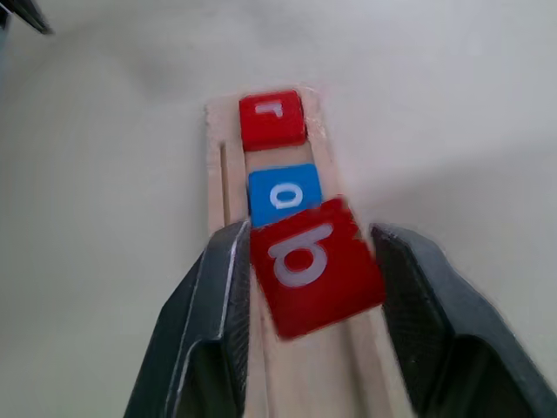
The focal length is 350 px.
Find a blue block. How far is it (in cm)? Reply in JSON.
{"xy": [283, 192], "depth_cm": 14.8}
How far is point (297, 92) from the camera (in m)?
0.177
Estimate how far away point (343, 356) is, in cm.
12.9
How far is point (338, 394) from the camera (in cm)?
12.4
